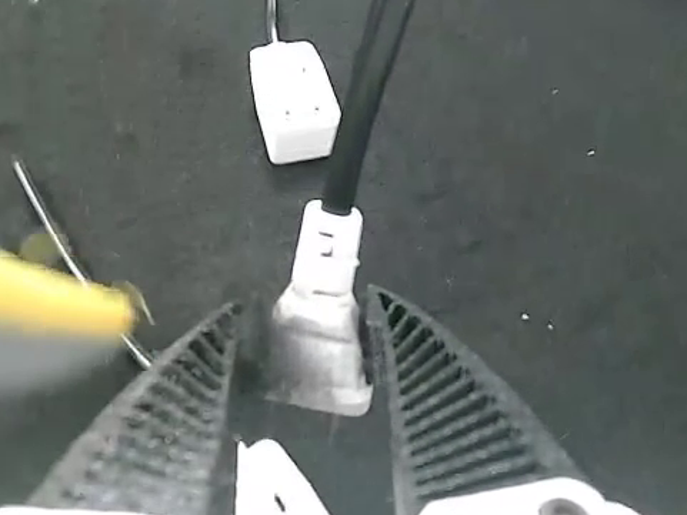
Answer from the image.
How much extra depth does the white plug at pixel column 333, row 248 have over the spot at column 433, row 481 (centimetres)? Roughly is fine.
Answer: 4 cm
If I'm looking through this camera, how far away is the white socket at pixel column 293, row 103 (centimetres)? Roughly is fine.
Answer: 24 cm
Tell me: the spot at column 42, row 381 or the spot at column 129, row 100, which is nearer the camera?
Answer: The spot at column 42, row 381
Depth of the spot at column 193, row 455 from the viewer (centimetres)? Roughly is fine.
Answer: 9 cm
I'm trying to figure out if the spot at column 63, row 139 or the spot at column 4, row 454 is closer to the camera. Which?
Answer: The spot at column 4, row 454
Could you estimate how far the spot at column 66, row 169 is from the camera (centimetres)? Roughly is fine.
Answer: 24 cm
